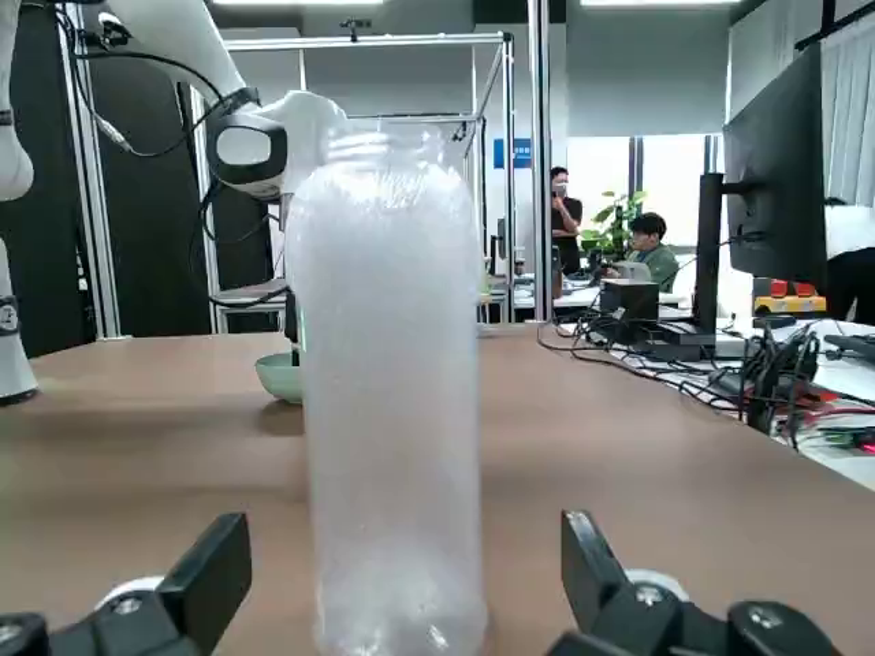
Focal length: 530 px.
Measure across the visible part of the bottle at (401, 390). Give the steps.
Actual span ≈ 7.4 cm
Opposite edges: (306, 392), (478, 390)
Apparent span = √((478 - 306)² + (392 - 390)²) = 172 px
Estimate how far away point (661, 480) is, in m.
0.44
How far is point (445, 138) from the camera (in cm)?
23.3
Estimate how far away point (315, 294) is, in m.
0.21
